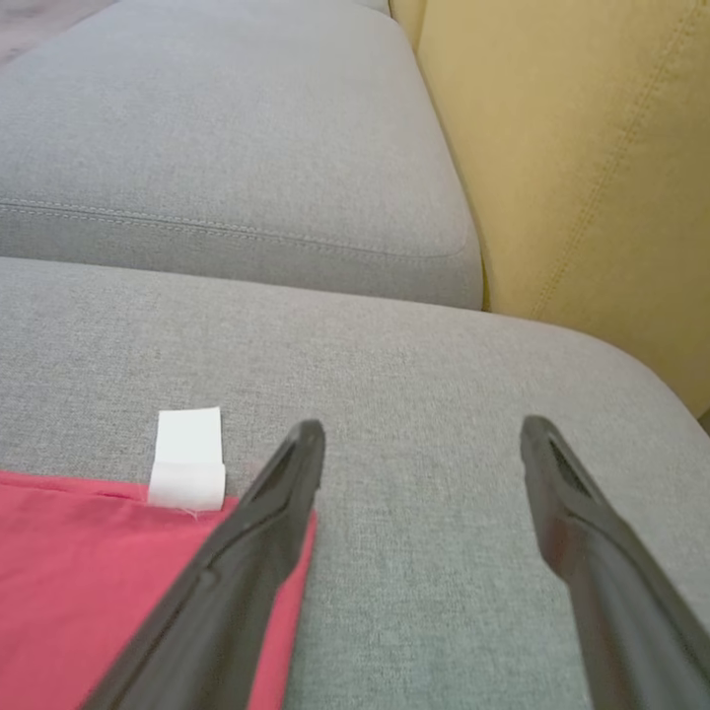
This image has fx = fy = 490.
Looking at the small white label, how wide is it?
2.6 centimetres
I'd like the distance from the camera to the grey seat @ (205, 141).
44.5 centimetres
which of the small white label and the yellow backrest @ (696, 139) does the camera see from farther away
the yellow backrest
